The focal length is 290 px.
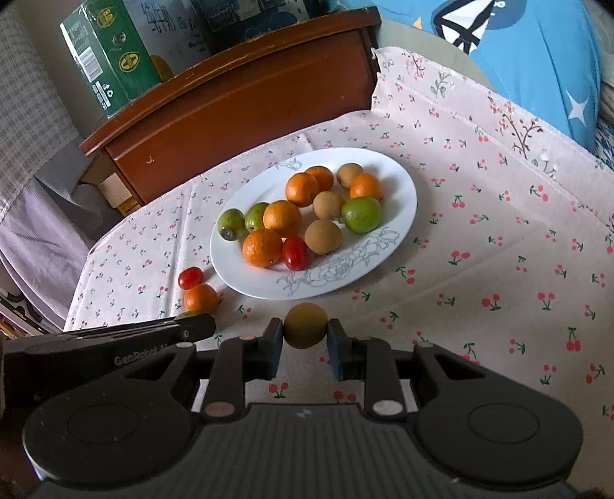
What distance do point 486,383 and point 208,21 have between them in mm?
716

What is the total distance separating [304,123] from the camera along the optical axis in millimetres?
405

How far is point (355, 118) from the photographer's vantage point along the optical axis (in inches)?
14.75

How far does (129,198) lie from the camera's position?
1.828 ft

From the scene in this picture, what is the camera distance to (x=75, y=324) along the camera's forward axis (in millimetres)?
300

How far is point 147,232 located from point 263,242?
9.89 inches

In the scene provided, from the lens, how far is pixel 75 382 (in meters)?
0.078

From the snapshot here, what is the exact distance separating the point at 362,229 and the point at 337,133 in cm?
21.4

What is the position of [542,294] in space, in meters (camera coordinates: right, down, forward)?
(0.162, 0.025, 0.143)

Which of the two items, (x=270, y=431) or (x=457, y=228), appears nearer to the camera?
(x=270, y=431)

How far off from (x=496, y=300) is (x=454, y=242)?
0.060 meters

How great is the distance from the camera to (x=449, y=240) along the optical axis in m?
0.204

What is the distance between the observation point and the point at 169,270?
300mm

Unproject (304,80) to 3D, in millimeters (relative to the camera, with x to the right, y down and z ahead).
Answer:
(1, -256, 354)

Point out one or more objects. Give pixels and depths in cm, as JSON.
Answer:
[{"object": "yellow-brown fruit", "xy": [306, 324], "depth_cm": 13.4}, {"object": "white plate", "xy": [403, 192], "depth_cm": 23.8}, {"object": "green carton", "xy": [111, 58], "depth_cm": 25.2}]

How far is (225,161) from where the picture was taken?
0.420 m

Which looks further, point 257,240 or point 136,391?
point 257,240

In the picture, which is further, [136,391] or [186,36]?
[186,36]
